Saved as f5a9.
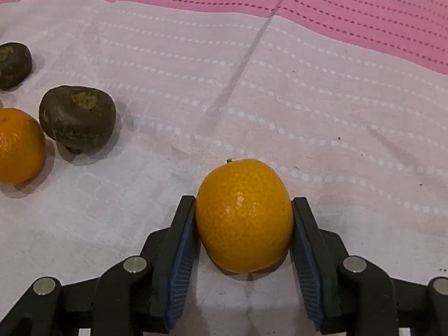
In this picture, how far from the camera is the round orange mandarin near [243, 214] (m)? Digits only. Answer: 0.096
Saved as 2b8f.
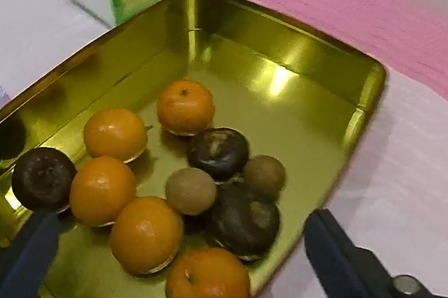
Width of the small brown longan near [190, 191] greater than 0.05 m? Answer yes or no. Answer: No
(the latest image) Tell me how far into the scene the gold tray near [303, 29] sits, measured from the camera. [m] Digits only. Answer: 0.238
